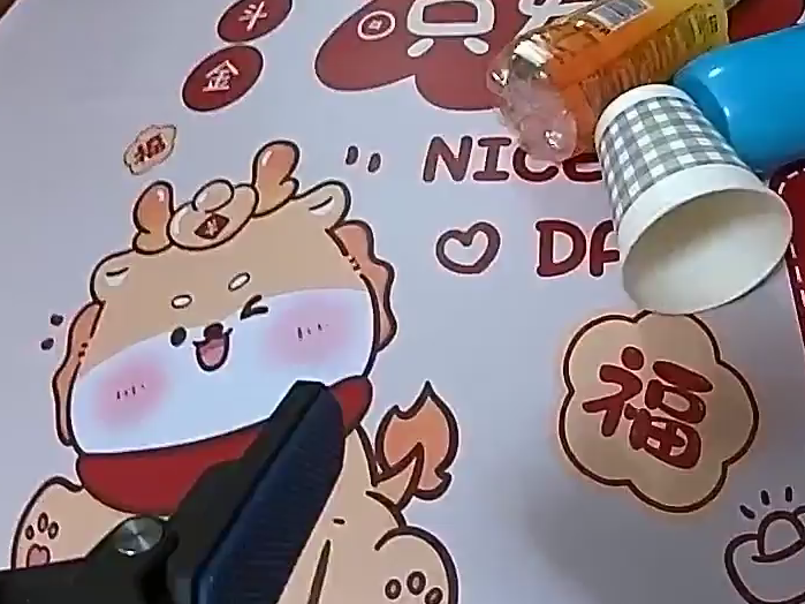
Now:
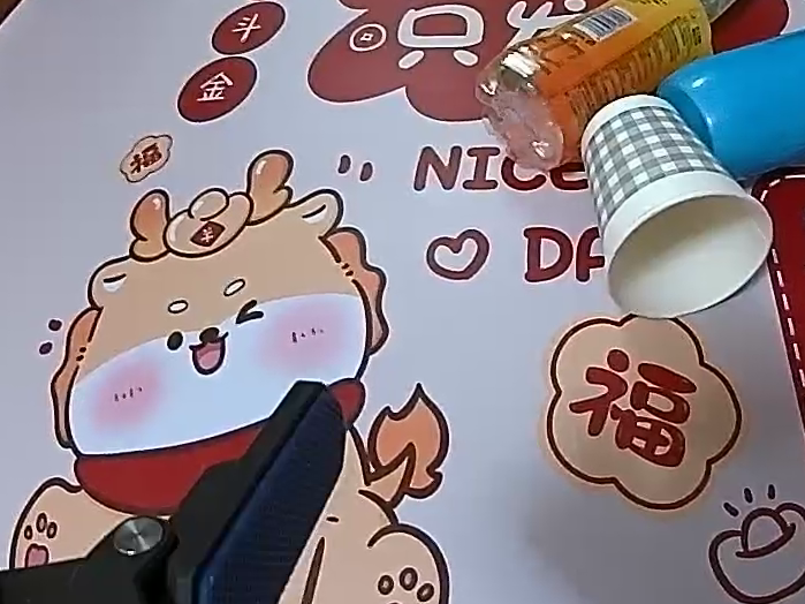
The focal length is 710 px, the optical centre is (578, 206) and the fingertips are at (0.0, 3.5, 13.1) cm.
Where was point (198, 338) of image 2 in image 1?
[202, 334]
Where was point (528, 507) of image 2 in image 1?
[539, 509]
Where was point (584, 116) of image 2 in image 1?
[598, 107]
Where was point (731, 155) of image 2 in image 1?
[749, 146]
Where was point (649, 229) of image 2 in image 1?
[666, 223]
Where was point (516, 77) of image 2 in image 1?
[528, 66]
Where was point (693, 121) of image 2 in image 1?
[711, 112]
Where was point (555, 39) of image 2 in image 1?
[569, 27]
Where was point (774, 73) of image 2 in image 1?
[792, 62]
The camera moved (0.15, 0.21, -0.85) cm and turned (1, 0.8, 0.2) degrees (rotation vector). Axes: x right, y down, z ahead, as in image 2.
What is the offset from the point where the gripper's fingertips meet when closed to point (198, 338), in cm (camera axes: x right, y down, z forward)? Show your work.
Match in image 1: (202, 334)
Lens distortion: too large to triangulate
Depth by eye ≈ 29.7 cm
Right of the camera ≈ -18.0 cm
Down from the camera ≈ 6.2 cm
From the fingertips = (right, down, depth) - fingertips = (-18.0, 6.2, 29.7) - (0.0, 3.5, 13.1) = (-18.0, 2.7, 16.6) cm
Would the fingertips close on that exact spot? no
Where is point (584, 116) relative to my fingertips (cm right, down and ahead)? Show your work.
Match in image 1: (598, 107)
Lens distortion: small
Corrected for the turn = (598, 107) rotated by (-1, -0.8, -0.2) degrees = (588, 120)
Parallax in x = 588 - 584 = 4 px, too small to triangulate
Depth by eye ≈ 33.6 cm
Right of the camera = (x - centre x) * depth / focal length = (584 - 578) * 33.6 / 710 = 0.3 cm
Down from the camera = (y - centre y) * depth / focal length = (116 - 206) * 33.6 / 710 = -4.3 cm
From the fingertips = (right, down, depth) - fingertips = (0.3, -4.3, 33.6) - (0.0, 3.5, 13.1) = (0.3, -7.8, 20.5) cm
Would the fingertips close on that exact spot? no
